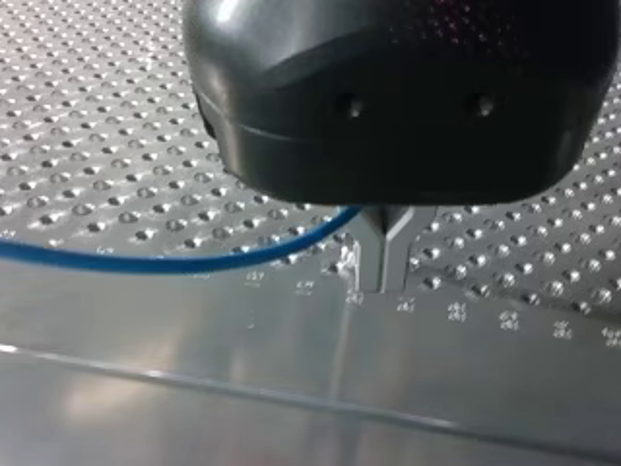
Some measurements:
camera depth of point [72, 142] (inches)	12
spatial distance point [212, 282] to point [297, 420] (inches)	3
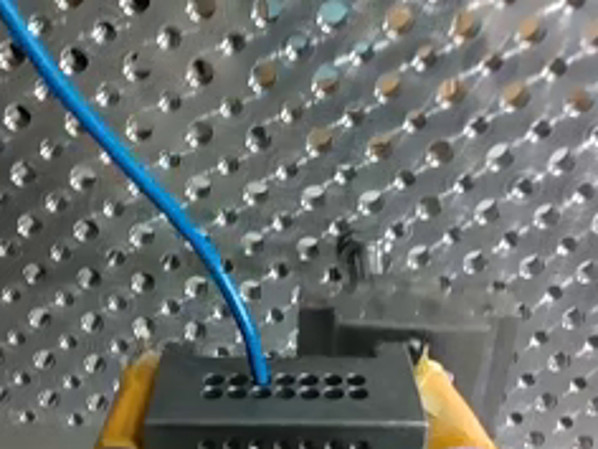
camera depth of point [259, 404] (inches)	5
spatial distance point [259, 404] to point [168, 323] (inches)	7
